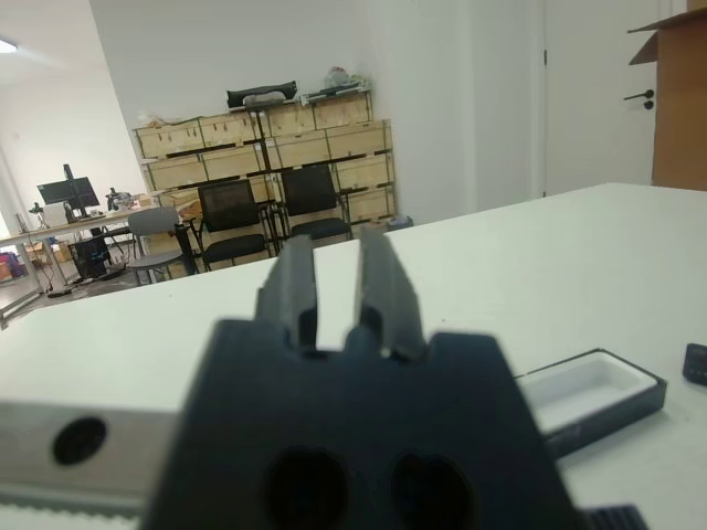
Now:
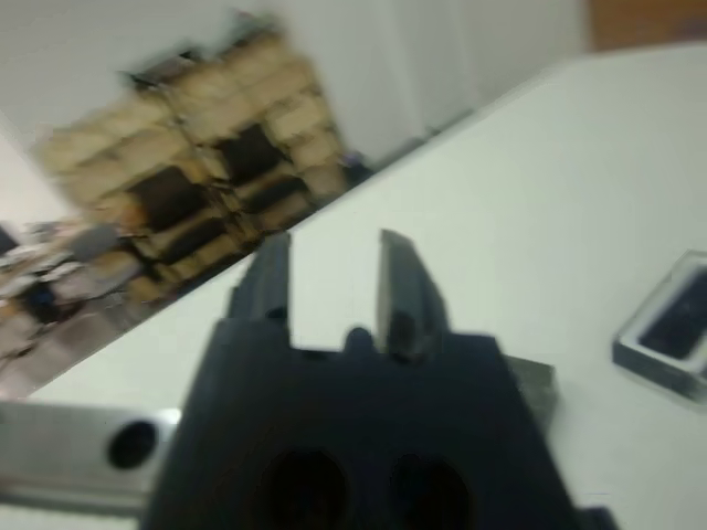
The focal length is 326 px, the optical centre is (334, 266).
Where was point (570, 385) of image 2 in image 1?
hidden
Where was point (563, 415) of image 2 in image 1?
hidden
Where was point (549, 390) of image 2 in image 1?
hidden
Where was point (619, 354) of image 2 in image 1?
hidden
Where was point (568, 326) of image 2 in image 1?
hidden
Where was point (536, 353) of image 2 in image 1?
hidden
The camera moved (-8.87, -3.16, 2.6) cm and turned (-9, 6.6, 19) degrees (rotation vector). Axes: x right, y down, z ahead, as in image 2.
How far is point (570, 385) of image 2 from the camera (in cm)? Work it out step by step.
Match in image 1: hidden, so can't triangulate
Depth by eye ≈ 21.6 cm
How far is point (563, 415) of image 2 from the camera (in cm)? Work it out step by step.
Match in image 1: hidden, so can't triangulate
Depth by eye ≈ 20.4 cm
